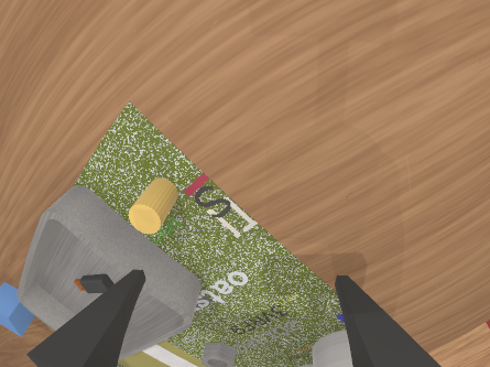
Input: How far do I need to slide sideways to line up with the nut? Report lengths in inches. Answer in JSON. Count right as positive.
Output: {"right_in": -1.2}
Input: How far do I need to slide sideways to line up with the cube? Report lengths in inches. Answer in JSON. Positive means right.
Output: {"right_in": -11.9}
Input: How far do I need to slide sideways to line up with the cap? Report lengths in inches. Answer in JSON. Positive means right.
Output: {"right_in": -1.8}
